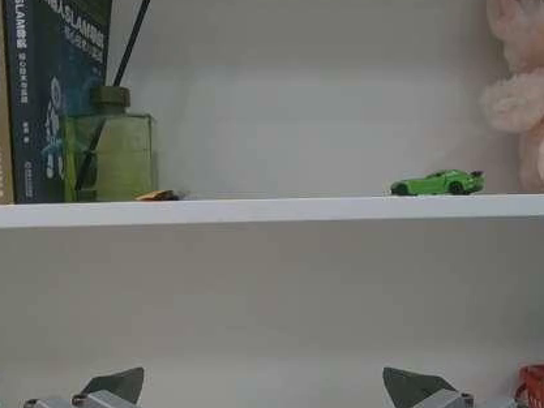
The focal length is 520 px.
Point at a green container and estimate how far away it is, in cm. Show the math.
Location: (110, 154)
Opposite edges: (64, 145), (151, 142)
Apparent size = sqrt((151 - 64)^2 + (145 - 142)^2) = 87 px
Actual size ≈ 8.7 cm
Distance from the camera = focal length * actual size / apparent size = 520 * 8.7 / 87 = 52.0 cm
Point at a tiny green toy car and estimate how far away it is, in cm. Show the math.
Location: (446, 181)
Opposite edges: (394, 182), (483, 182)
Apparent size = 483 - 394 = 89 px
Actual size ≈ 7.8 cm
Distance from the camera = focal length * actual size / apparent size = 520 * 7.8 / 89 = 45.6 cm
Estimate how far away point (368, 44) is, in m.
0.645
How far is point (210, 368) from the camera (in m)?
0.677
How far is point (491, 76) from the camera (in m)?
0.660
